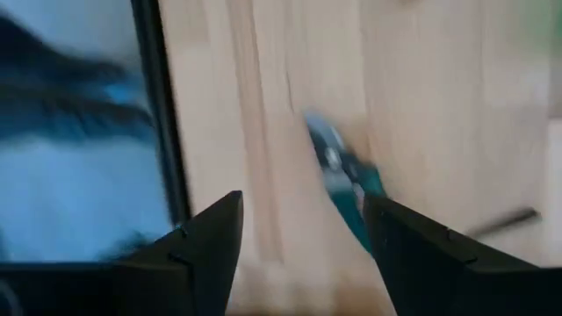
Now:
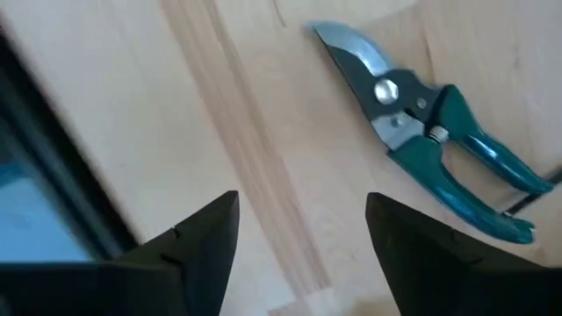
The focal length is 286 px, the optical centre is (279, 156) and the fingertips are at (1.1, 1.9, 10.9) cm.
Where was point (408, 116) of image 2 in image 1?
[343, 173]
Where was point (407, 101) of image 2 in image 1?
[345, 165]
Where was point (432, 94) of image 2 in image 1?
[360, 165]
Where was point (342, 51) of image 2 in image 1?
[316, 132]
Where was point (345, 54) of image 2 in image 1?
[317, 134]
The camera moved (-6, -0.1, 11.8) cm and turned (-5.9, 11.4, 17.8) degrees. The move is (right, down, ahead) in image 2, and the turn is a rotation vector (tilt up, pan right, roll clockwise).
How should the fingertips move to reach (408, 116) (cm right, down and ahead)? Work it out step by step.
Match in image 1: (343, 173)
Lens distortion: small
Without the rotation = (343, 173) rotated by (5.9, -11.4, -17.8) degrees = (284, 133)
Disparity in x = 284 - 408 = -124 px
Pixels from centre = 284 - 279 = 5 px
Depth = (focal length × move right - pixels from centre × move ahead) / disparity = (286 × (-6) - 5 × 11.8) / (-124) = (-1716 - 59) / (-124) = -1775 / (-124) = 14.3 cm
Right of the camera = (x - centre x) × depth / focal length = (408 - 279) × 14.3 / 286 = 6.5 cm
Down from the camera = (y - centre y) × depth / focal length = (116 - 156) × 14.3 / 286 = -2.0 cm
Offset = (right, down, depth) - fingertips = (6.5, -2.0, 14.3) - (1.1, 1.9, 10.9) = (5.4, -3.9, 3.4) cm
Between the fingers? no
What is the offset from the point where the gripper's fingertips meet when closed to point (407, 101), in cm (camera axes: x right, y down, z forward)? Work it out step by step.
Match in image 1: (345, 165)
Lens distortion: small
Without the rotation = (345, 165) rotated by (5.9, -11.4, -17.8) degrees = (283, 124)
Disparity in x = 283 - 407 = -124 px
Pixels from centre = 283 - 279 = 4 px
Depth = (focal length × move right - pixels from centre × move ahead) / disparity = (286 × (-6) - 4 × 11.8) / (-124) = (-1716 - 47.2) / (-124) = -1763.2 / (-124) = 14.2 cm
Right of the camera = (x - centre x) × depth / focal length = (407 - 279) × 14.2 / 286 = 6.4 cm
Down from the camera = (y - centre y) × depth / focal length = (101 - 156) × 14.2 / 286 = -2.7 cm
Offset = (right, down, depth) - fingertips = (6.4, -2.7, 14.2) - (1.1, 1.9, 10.9) = (5.3, -4.6, 3.3) cm
Between the fingers? no
